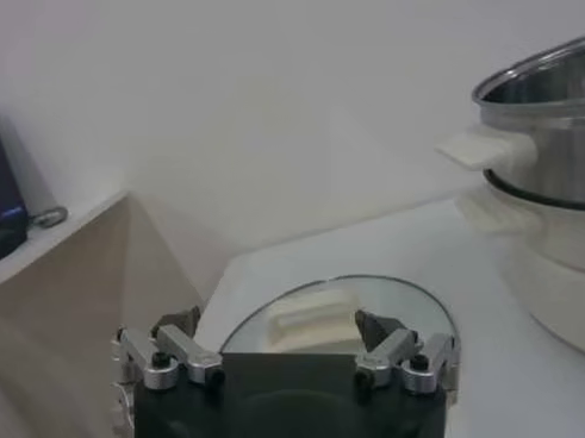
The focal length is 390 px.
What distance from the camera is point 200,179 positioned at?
2.491 ft

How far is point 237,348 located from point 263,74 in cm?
45.6

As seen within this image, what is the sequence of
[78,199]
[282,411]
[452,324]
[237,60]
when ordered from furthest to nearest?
[78,199]
[237,60]
[452,324]
[282,411]

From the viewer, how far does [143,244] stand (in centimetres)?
82.6

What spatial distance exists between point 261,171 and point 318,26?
0.265 metres

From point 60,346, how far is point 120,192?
0.498m

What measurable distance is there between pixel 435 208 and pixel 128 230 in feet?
2.006

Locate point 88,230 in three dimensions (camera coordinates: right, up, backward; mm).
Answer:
(-449, -25, -828)

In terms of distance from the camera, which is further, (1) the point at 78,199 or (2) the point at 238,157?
(1) the point at 78,199

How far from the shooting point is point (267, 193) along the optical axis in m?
0.752

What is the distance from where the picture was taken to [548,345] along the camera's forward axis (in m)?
0.367

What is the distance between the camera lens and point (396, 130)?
0.687 m

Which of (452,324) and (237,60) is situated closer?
(452,324)

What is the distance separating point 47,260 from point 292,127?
64.9 cm

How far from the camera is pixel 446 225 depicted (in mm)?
621

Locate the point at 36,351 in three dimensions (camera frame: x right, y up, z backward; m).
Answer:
(-0.680, -0.352, -0.982)

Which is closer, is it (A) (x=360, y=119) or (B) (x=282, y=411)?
(B) (x=282, y=411)

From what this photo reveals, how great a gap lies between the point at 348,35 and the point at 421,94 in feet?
0.506

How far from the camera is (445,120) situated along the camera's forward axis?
2.204ft

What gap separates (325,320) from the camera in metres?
0.432

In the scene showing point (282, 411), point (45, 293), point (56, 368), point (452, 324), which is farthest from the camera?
point (56, 368)

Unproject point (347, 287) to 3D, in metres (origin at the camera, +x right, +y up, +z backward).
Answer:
(0.075, -0.096, -0.554)

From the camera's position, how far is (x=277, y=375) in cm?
15.0
